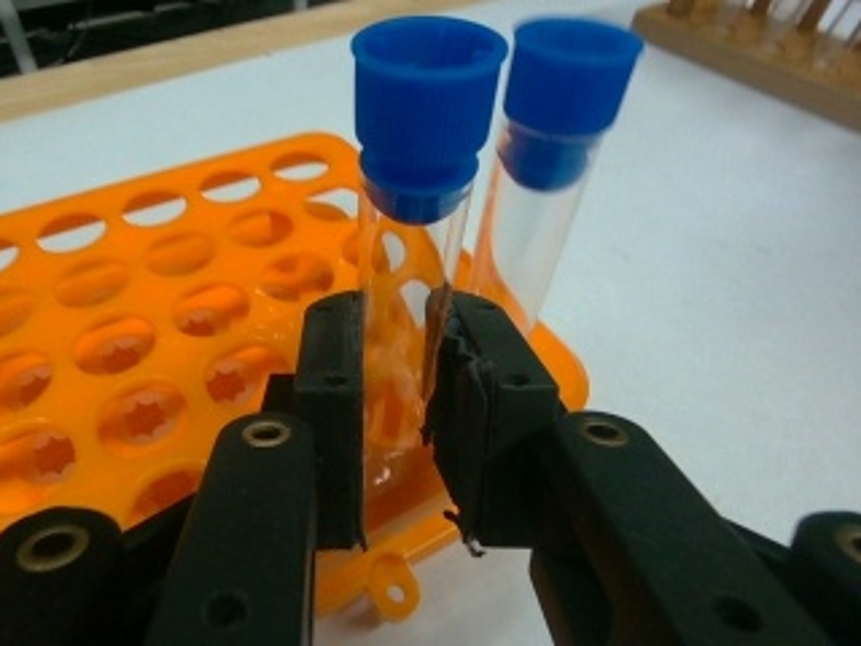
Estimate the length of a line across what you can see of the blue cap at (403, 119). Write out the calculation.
Physical size ≈ 1.3 cm
Opposite edges: (356, 119), (491, 119)
Size in the image = 491 − 356 = 135 px
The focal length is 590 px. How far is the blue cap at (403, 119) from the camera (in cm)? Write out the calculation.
Depth = focal length × physical size ÷ size in the image = 590 × 1.3 ÷ 135 = 5.7 cm
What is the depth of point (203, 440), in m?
0.113
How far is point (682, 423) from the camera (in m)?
0.173
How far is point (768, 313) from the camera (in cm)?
20.5
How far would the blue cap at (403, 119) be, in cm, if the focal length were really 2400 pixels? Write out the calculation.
Depth = focal length × physical size ÷ size in the image = 2400 × 1.3 ÷ 135 = 23.1 cm
